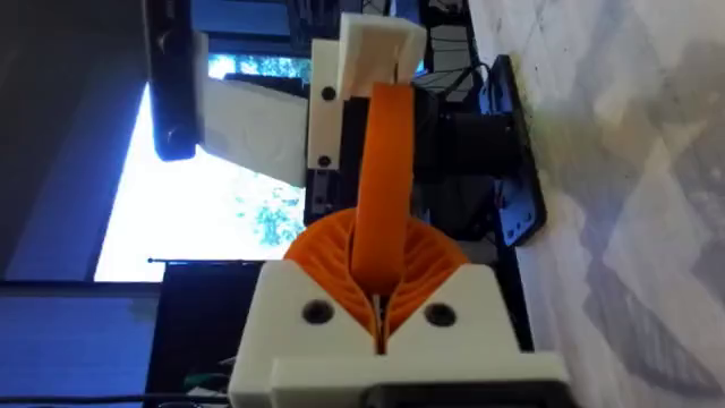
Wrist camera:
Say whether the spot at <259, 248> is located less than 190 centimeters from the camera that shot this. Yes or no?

No.

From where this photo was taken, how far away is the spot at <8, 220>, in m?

2.259 meters.

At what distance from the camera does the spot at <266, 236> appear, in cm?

252.9 centimeters.

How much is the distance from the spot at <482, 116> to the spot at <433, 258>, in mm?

279 millimeters.

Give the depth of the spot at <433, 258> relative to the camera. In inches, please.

6.7 inches.

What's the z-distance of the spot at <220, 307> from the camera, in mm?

1783 millimeters.

